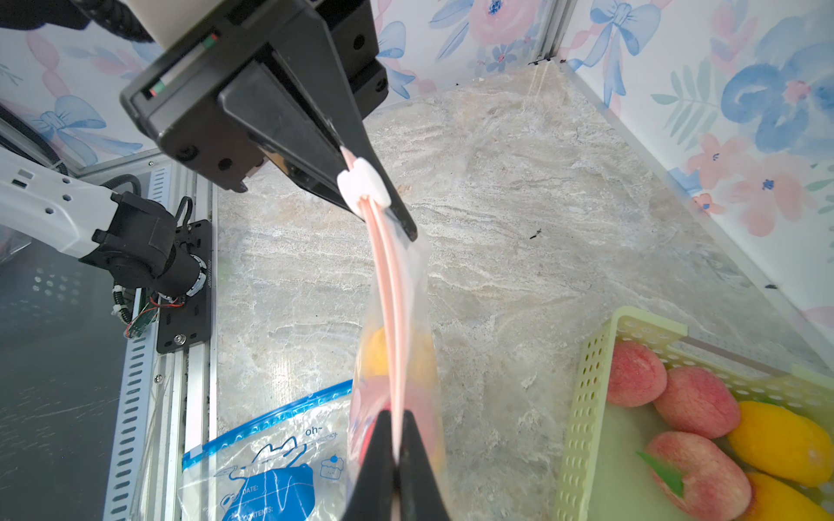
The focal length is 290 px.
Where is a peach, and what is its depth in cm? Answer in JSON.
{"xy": [696, 404], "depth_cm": 28.2}
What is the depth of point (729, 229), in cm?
41.7
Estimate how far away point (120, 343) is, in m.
0.413
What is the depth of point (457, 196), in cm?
47.4
